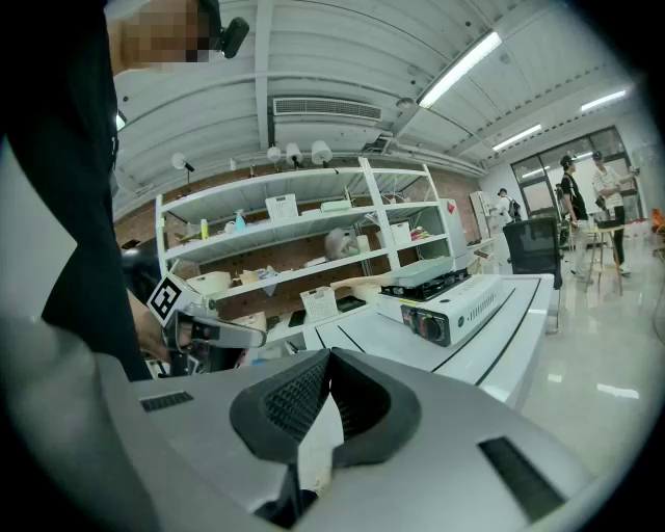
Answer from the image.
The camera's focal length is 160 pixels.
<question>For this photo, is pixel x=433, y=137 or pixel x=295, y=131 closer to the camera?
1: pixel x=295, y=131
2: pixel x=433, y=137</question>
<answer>1</answer>
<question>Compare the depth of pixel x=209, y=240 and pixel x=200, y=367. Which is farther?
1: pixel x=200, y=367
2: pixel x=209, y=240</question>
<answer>2</answer>
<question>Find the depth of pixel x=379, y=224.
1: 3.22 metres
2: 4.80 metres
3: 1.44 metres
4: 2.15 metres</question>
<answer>3</answer>
